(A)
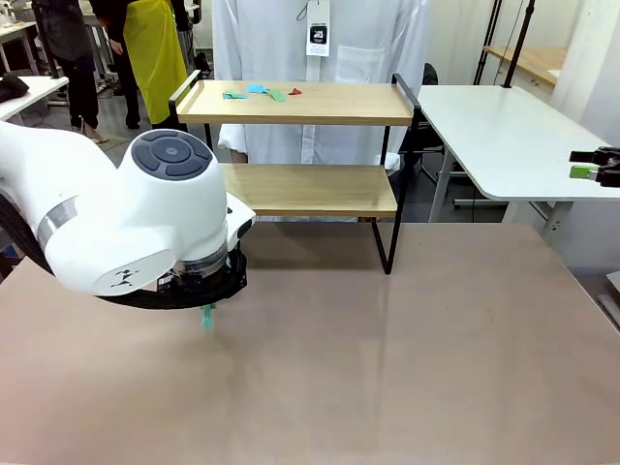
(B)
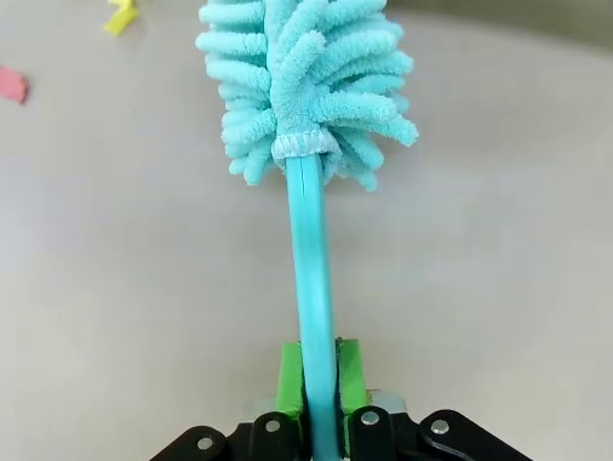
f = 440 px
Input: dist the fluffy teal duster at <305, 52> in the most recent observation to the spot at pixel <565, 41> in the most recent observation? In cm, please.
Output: 21.5
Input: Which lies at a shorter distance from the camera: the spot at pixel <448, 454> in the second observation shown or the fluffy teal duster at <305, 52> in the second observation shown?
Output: spot at pixel <448, 454> in the second observation shown
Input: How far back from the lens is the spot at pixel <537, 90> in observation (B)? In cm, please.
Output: 22.9
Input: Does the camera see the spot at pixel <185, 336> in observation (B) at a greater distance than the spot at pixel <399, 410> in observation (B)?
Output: yes
